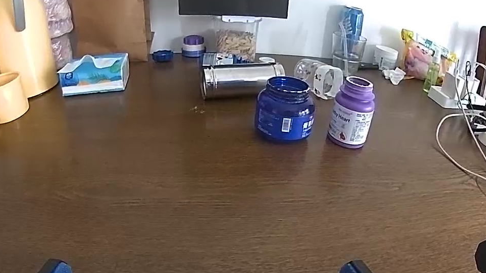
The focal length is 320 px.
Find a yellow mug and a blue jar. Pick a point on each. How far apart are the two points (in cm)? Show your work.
Yellow mug: pixel (1, 100), depth ≈ 48.9 cm
Blue jar: pixel (284, 109), depth ≈ 41.4 cm
Difference in the image plane ≈ 49.0 cm
Depth difference = 48.9 - 41.4 = 7.5 cm
Straight-line distance = √(difference in the image plane² + depth difference²) = √(49.0² + 7.5²) = 49.6 cm
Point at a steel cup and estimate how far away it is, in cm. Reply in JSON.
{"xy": [241, 80], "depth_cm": 53.5}
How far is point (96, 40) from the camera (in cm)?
73.7
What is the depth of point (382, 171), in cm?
40.2
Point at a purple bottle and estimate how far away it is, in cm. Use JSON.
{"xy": [352, 112], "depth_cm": 41.0}
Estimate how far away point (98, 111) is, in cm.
53.7
